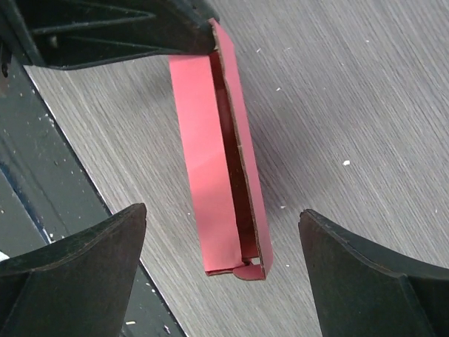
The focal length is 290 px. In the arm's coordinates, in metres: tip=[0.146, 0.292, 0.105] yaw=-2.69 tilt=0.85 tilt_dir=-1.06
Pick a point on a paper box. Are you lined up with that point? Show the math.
Paper box: pixel (218, 148)
Going straight down, the gripper lands at: (222, 210)
Gap right in the picture ≈ -0.003 m
Gap up in the picture ≈ 0.034 m
Picture right, in the arm's axes = (cos(yaw), sin(yaw)) = (cos(-2.69), sin(-2.69)) = (-0.900, -0.436)
Picture up, in the arm's axes = (-sin(yaw), cos(yaw)) = (0.436, -0.900)
Move = gap right × picture right + gap up × picture up = -0.003 × (-0.900, -0.436) + 0.034 × (0.436, -0.900) = (0.018, -0.029) m
Goal = tip + move = (0.146, 0.292) + (0.018, -0.029) = (0.164, 0.263) m
Distance to move = √(0.018² + (-0.029)²) = 0.034 m
Lined up (within 0.02 m)? 0.034 ≥ 0.02, so no
